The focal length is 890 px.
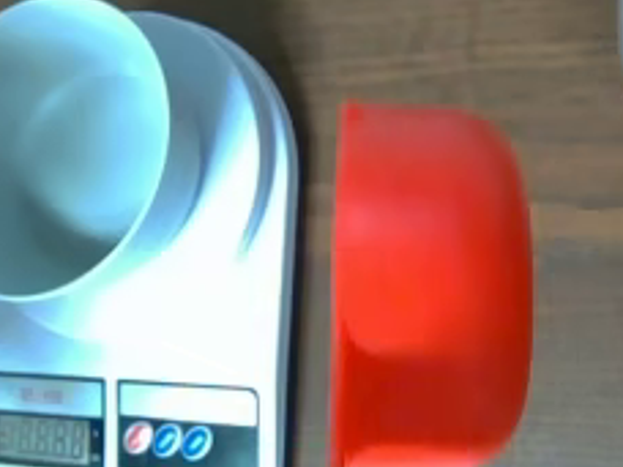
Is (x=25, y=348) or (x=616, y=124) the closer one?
(x=616, y=124)

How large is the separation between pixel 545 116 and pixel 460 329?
0.268m

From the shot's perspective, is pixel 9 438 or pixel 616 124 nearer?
pixel 616 124

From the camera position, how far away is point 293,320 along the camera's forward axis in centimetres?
37.6

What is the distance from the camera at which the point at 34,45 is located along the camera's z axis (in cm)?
36.6

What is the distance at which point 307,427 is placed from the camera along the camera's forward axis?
36.5cm

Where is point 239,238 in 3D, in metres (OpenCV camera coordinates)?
(-0.028, 0.002, 0.353)

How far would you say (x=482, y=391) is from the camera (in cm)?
10.1

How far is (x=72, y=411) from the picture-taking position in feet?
1.270

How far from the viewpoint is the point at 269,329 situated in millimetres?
356

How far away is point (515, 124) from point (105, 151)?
0.561ft

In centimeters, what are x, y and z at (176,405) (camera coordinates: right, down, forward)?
(-5.6, 7.1, 36.7)

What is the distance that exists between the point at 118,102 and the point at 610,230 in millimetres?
207

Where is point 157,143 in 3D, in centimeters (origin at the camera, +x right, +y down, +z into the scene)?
(-6.3, -3.7, 36.9)

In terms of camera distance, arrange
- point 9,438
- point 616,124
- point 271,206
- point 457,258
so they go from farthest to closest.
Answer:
point 9,438, point 271,206, point 616,124, point 457,258

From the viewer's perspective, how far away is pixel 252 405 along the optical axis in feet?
1.161

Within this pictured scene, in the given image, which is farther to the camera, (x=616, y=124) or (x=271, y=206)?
(x=271, y=206)

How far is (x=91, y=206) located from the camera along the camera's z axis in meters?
0.379

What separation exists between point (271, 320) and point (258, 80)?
0.334 ft

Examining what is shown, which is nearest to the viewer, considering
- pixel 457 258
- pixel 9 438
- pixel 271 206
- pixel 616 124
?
pixel 457 258

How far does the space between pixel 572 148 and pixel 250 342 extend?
148 millimetres

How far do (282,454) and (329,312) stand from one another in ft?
0.203

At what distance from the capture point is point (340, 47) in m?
0.391
